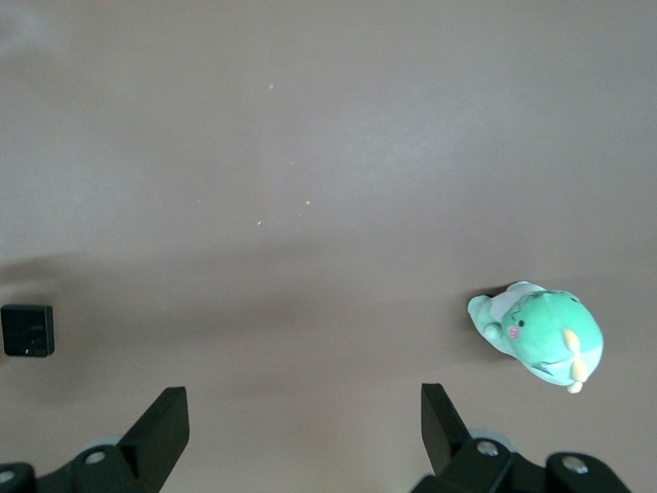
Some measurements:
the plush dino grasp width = 9.8 cm
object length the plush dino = 15.0 cm
